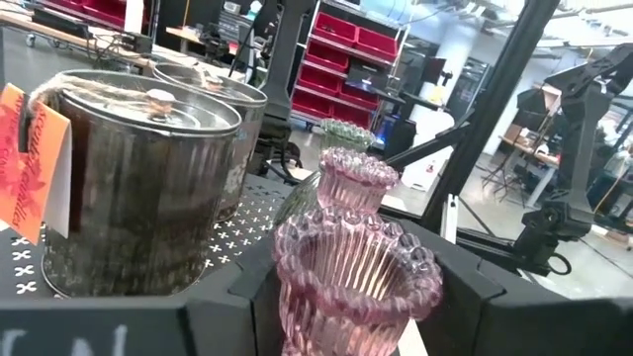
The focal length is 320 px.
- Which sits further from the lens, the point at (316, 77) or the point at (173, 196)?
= point at (316, 77)
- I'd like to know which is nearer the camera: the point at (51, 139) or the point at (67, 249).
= point at (51, 139)
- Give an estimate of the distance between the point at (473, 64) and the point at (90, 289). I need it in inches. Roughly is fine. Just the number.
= 184
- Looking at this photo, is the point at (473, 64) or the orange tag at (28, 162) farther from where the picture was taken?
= point at (473, 64)
